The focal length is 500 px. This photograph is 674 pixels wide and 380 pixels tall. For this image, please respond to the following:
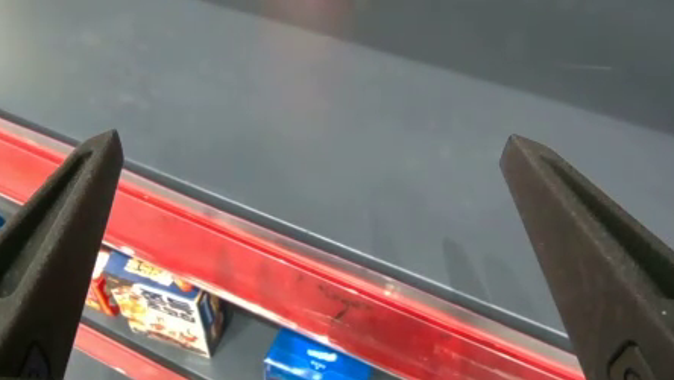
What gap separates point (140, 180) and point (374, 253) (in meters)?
0.112

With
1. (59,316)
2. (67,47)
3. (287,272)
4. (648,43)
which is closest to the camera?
(59,316)

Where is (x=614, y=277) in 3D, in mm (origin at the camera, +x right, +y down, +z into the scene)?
(45, 14, 87)

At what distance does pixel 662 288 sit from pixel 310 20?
0.264m

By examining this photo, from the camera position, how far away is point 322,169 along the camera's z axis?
0.241 metres

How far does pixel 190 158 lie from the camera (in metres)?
0.235

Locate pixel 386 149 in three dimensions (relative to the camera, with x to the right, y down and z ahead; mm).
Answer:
(24, -20, 254)

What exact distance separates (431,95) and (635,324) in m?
0.212

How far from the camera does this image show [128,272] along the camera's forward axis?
45.1cm

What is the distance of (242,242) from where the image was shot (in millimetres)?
217

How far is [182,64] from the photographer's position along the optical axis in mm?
272

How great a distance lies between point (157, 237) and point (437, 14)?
0.744 feet

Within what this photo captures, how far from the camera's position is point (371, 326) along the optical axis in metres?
0.219

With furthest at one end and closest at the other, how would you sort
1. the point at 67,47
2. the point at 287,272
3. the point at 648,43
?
the point at 648,43 > the point at 67,47 > the point at 287,272

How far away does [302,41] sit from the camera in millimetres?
296

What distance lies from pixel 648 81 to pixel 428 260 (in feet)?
0.640

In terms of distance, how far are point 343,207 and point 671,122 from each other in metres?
0.195

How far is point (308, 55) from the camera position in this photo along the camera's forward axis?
289 millimetres

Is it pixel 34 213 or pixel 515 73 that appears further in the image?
pixel 515 73

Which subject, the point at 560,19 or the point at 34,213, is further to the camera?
the point at 560,19

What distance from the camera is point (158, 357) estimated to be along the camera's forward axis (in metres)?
0.512

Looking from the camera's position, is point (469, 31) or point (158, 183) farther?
point (469, 31)

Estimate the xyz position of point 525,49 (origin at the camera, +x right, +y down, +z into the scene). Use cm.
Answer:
(11.5, -8.7, 31.6)
